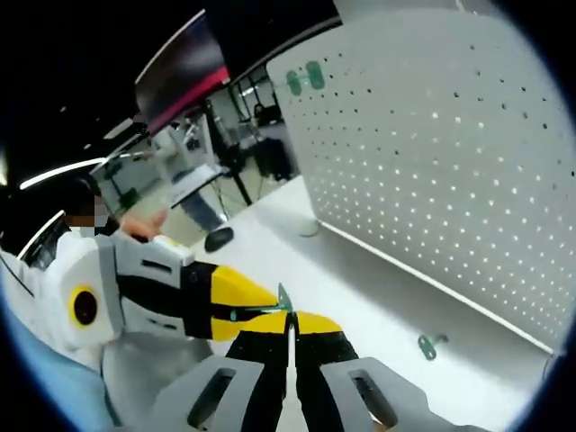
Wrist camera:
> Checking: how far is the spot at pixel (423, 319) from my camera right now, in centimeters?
20.9
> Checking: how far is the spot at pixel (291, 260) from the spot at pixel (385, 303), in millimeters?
211
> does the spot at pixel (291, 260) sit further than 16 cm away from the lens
Yes
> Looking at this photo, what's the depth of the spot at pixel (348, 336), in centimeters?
23.8
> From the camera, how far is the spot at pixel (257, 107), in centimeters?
262.4
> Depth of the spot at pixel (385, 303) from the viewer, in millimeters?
258
